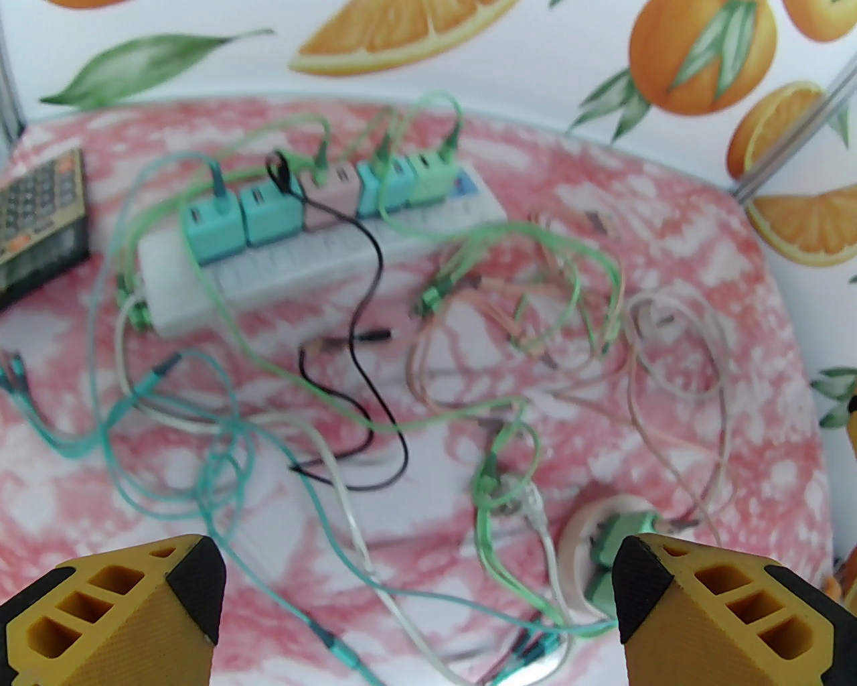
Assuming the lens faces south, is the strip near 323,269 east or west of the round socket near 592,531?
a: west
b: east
b

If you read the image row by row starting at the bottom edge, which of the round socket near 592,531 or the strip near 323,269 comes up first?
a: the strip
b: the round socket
b

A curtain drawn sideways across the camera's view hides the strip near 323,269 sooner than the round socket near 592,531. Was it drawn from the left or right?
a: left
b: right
a

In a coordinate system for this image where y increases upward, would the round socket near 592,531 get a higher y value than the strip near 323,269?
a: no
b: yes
a

